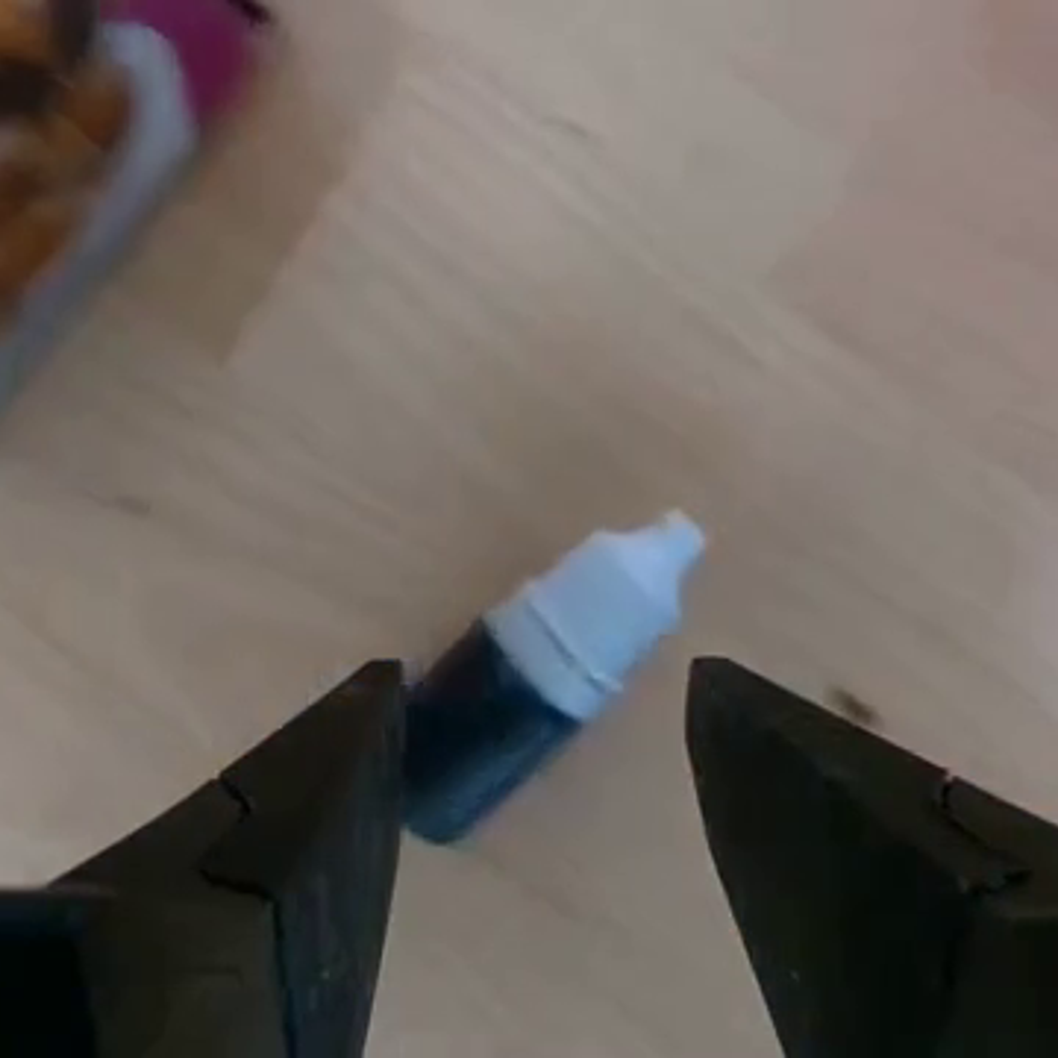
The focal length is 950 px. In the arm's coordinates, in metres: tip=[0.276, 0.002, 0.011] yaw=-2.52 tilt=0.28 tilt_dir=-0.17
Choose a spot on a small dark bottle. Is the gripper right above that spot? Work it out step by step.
Small dark bottle: pixel (518, 683)
Spot straight below the gripper: (550, 675)
Gap right in the image ≈ -0.004 m
Gap up in the image ≈ -0.001 m
Image right, in the arm's axes = (cos(yaw), sin(yaw)) = (cos(-2.52), sin(-2.52)) = (-0.813, -0.582)
Image up, in the arm's axes = (-sin(yaw), cos(yaw)) = (0.582, -0.813)
Move = gap right × image right + gap up × image up = -0.004 × (-0.813, -0.582) + (-0.001) × (0.582, -0.813) = (0.003, 0.003) m
New position = tip + move = (0.276, 0.002) + (0.003, 0.003) = (0.279, 0.005) m
Distance to move = √(0.003² + 0.003²) = 0.004 m
Lined up (within 0.02 m)? 0.004 < 0.02, so yes
